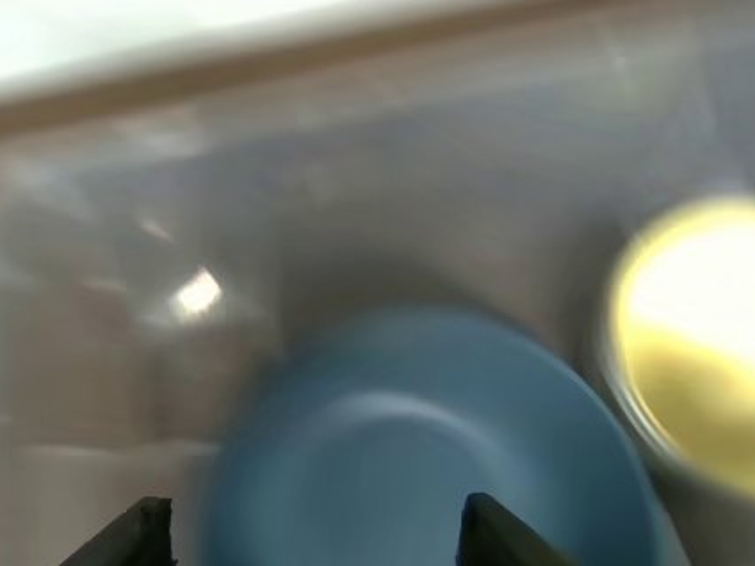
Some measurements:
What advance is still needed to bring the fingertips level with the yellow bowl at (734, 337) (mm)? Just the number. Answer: 171
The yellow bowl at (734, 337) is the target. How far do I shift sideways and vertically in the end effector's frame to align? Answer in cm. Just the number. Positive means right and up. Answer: 20.6, -5.4
